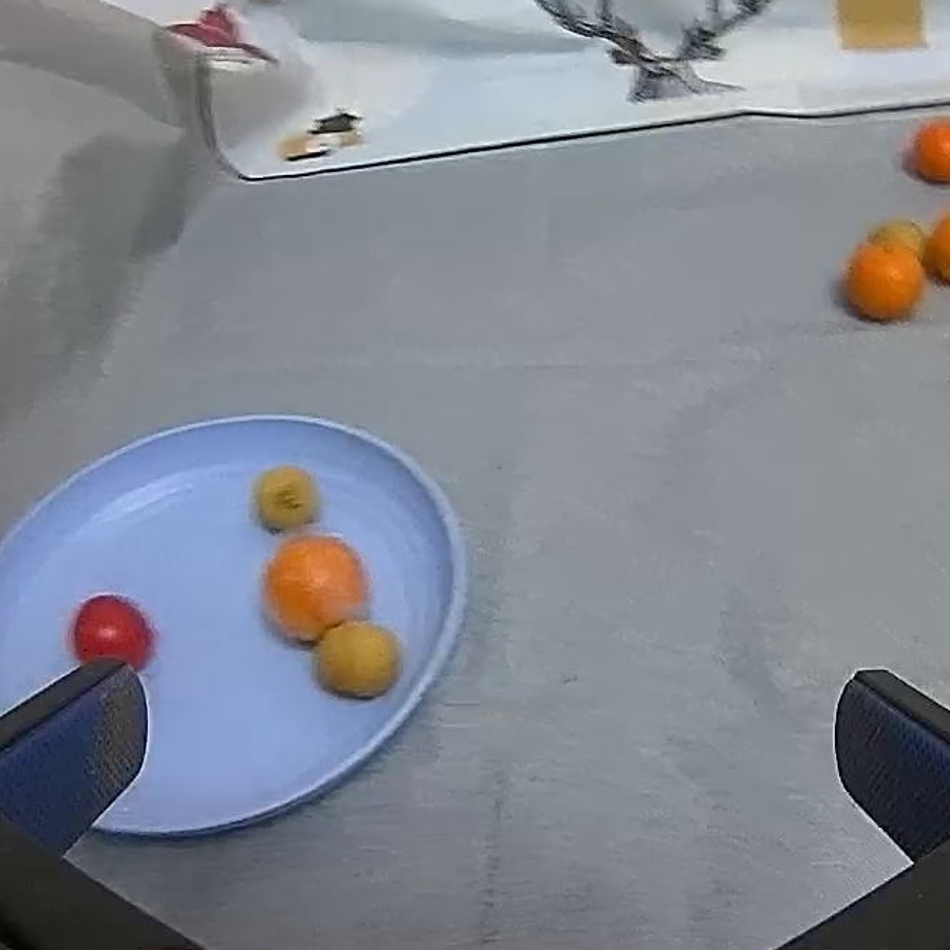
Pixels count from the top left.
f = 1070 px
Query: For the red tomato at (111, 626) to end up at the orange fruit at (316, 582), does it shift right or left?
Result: right
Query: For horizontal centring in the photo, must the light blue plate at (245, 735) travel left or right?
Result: right
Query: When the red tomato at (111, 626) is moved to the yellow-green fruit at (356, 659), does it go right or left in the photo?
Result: right
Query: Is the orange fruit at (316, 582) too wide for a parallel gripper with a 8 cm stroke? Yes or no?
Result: No
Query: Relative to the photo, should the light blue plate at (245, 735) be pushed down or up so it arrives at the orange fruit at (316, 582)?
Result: up
